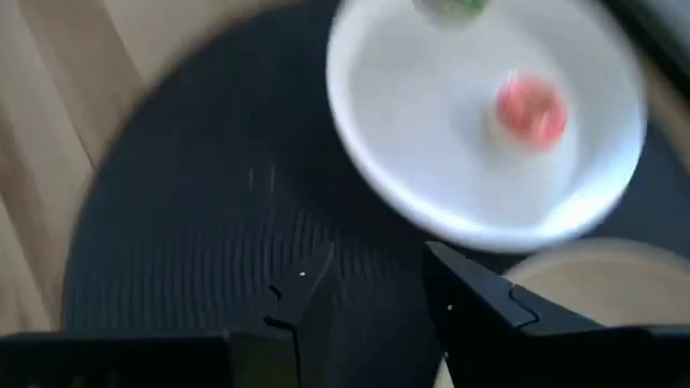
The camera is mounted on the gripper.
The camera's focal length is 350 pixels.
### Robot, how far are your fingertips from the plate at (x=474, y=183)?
10.8 centimetres.

